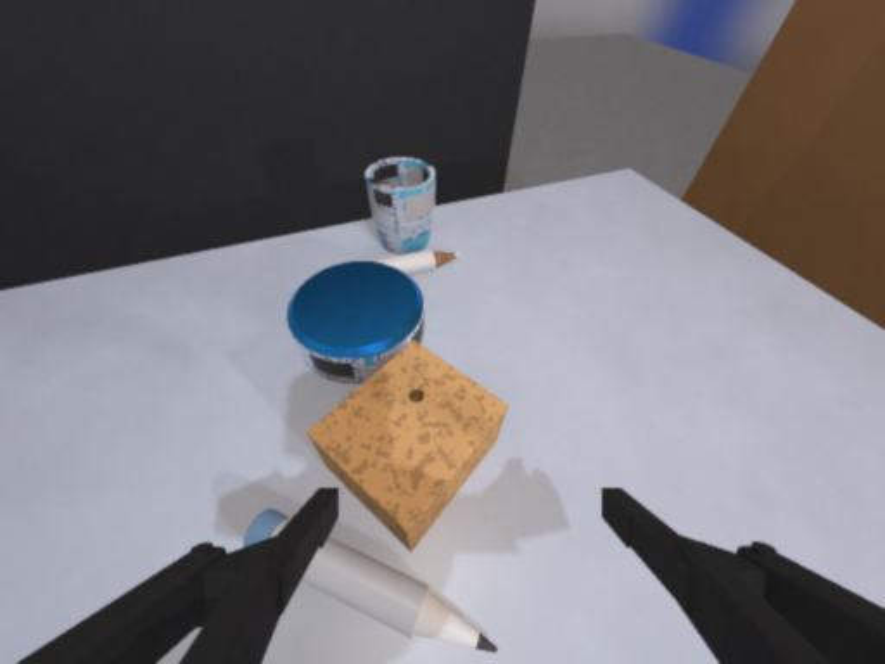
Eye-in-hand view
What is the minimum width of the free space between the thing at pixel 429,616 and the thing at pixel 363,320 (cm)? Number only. 8
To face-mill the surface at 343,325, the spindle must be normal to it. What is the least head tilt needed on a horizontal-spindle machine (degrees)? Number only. 90
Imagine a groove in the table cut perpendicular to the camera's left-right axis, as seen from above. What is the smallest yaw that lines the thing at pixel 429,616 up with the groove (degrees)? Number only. 70
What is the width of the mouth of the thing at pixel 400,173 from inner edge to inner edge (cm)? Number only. 5
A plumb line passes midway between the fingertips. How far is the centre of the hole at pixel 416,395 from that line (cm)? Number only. 6
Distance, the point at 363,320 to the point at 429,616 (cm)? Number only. 14
